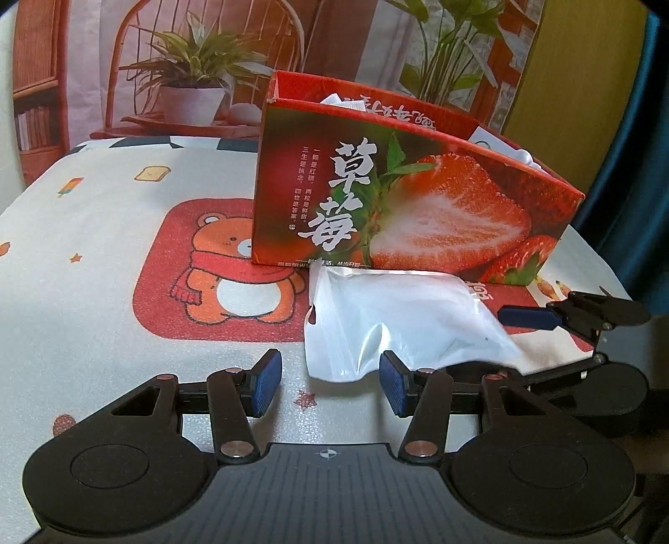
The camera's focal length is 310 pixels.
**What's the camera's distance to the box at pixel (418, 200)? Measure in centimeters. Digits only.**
21.8

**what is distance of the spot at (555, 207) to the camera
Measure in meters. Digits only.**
0.235

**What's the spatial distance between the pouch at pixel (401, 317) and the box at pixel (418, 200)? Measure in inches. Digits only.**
3.4

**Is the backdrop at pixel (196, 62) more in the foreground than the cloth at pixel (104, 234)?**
No.

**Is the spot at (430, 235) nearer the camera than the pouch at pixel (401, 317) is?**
No.

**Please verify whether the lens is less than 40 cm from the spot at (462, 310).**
Yes.

